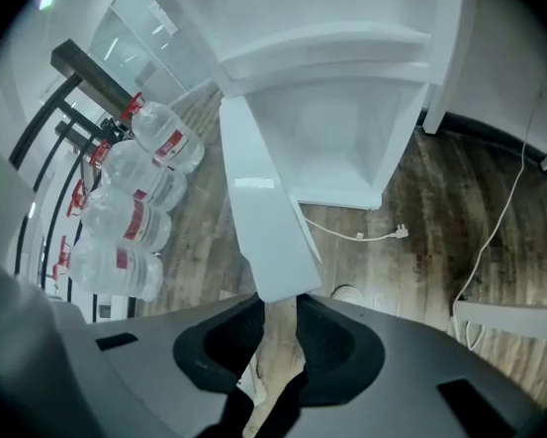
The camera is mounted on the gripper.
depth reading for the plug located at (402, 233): 35.3 centimeters
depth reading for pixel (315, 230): 46.1 centimeters
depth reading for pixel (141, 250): 63.1 centimeters
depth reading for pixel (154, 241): 67.3 centimeters
